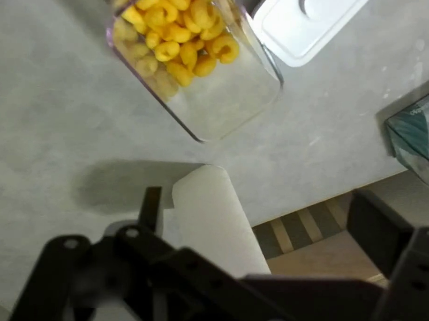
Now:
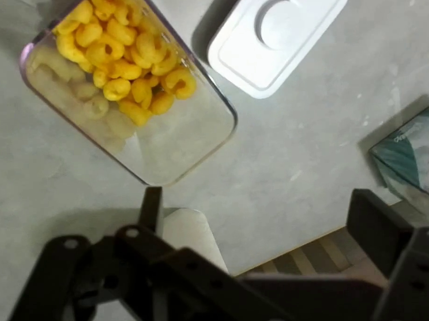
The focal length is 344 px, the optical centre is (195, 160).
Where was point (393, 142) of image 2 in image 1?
[409, 115]
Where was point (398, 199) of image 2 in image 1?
[405, 168]
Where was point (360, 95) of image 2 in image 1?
[385, 68]
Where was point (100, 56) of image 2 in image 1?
[158, 19]
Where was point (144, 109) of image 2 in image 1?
[189, 71]
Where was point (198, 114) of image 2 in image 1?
[236, 78]
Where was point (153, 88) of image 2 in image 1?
[198, 51]
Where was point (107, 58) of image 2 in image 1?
[164, 22]
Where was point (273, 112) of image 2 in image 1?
[302, 80]
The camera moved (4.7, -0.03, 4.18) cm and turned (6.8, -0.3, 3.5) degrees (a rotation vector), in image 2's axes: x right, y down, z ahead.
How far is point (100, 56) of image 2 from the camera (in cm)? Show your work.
Same point in image 1: (158, 19)
Lens distortion: small
With the camera's turn undone = (158, 19) rotated by (-6.8, 0.3, -3.5) degrees = (154, 67)
Disparity in x = 154 - 100 = 54 px
Pixels from centre = 154 - 195 = -41 px
Depth = (focal length * move right - pixels from centre * move ahead) / disparity = (344 * 4.7 - (-41) * 4.18) / 54 = (1616.8 - (-171.38)) / 54 = 1788.18 / 54 = 33.1 cm
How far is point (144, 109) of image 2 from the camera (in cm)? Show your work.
Same point in image 1: (189, 71)
Lens distortion: small
With the camera's turn undone = (189, 71) rotated by (-6.8, 0.3, -3.5) degrees = (187, 114)
Disparity in x = 187 - 144 = 43 px
Pixels from centre = 187 - 195 = -8 px
Depth = (focal length * move right - pixels from centre * move ahead) / disparity = (344 * 4.7 - (-8) * 4.18) / 43 = (1616.8 - (-33.44)) / 43 = 1650.24 / 43 = 38.4 cm
